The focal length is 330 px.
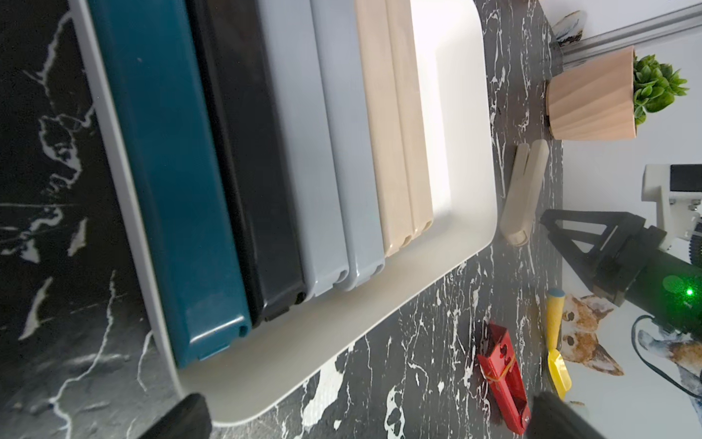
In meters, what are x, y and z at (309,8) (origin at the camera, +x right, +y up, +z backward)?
(-0.017, 0.083, -0.141)

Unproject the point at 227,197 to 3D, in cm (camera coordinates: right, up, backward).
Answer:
(-4.4, 0.7, -12.3)

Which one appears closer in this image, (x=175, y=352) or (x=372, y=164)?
(x=175, y=352)

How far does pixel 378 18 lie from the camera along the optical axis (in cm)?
17.3

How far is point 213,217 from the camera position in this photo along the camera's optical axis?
0.12 meters

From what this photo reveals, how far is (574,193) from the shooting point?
2.123 ft

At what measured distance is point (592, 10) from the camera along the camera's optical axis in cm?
57.7

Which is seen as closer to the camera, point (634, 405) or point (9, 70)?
point (9, 70)

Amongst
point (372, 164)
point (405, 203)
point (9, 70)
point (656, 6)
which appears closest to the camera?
point (9, 70)

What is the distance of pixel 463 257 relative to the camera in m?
0.24

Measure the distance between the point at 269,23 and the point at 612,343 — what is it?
2.512 ft

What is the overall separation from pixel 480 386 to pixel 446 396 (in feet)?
0.26

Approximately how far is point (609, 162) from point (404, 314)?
2.006 ft

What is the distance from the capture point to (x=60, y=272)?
0.384ft

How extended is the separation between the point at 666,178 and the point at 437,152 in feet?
0.75

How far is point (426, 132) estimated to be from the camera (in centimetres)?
27.8

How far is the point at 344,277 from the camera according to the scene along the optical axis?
0.17 m

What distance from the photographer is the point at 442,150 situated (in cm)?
28.9

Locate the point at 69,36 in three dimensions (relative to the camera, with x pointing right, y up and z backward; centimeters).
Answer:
(-9.6, 5.9, -12.0)

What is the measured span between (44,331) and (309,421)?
12.9 centimetres

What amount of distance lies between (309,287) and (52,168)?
9.7 cm

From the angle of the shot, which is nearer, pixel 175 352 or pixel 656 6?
pixel 175 352

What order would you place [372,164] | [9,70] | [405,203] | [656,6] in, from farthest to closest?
1. [656,6]
2. [405,203]
3. [372,164]
4. [9,70]
